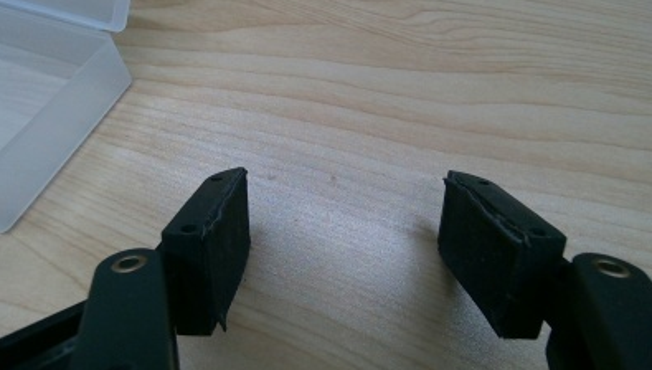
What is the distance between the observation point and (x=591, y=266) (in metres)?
0.06

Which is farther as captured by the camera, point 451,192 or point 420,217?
point 420,217

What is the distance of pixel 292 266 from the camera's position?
0.336 ft

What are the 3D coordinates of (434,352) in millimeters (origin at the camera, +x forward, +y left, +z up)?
(93, -28, -43)

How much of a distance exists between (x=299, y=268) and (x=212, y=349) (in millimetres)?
31

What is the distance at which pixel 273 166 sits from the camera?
11.9cm

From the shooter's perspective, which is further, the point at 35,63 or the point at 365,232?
the point at 35,63

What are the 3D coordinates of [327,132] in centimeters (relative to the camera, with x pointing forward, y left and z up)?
(12.6, -0.1, 1.8)

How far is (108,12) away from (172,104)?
37mm

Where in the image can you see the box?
(25, 111)

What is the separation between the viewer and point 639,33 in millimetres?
158

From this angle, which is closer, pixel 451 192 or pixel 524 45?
pixel 451 192

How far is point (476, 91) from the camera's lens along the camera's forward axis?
0.14 metres

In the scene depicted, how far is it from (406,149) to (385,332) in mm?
60

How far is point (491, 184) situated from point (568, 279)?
0.089 ft

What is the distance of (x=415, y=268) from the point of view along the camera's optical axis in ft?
0.34

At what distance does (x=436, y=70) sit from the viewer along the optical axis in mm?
143

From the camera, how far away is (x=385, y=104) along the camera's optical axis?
13.3 cm
